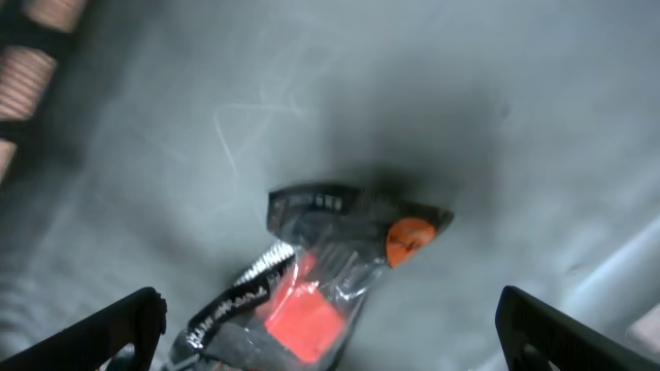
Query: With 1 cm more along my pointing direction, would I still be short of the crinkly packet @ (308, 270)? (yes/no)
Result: yes
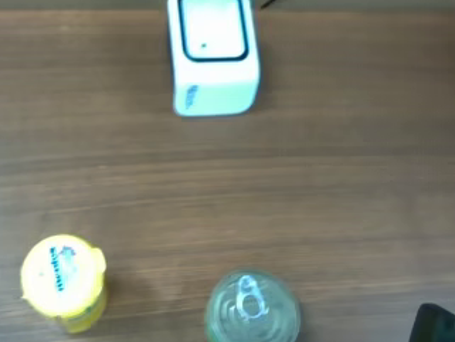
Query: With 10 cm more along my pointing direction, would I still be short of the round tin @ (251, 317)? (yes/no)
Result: yes
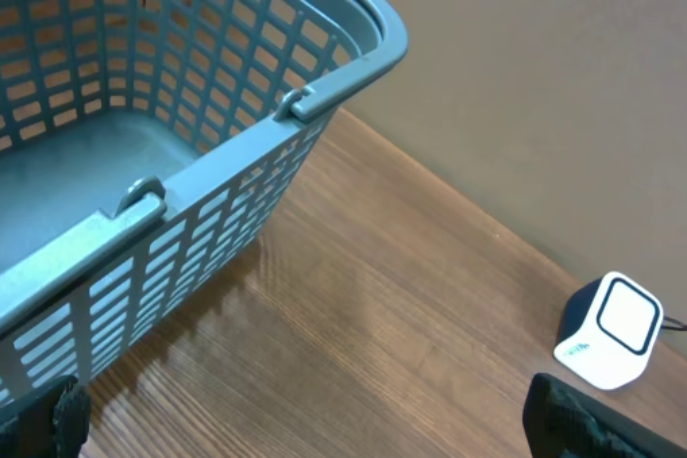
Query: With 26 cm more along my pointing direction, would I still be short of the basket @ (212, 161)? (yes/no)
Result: no
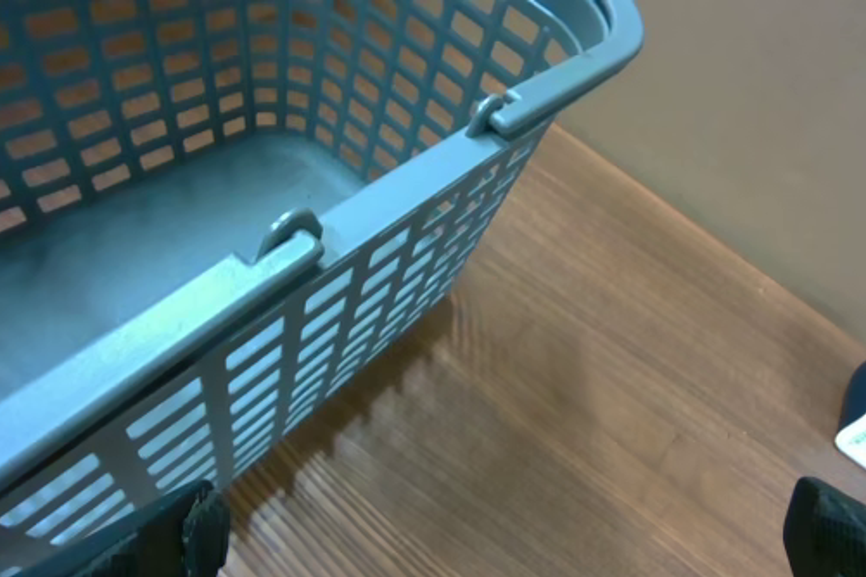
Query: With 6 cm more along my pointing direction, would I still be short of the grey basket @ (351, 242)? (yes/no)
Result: yes
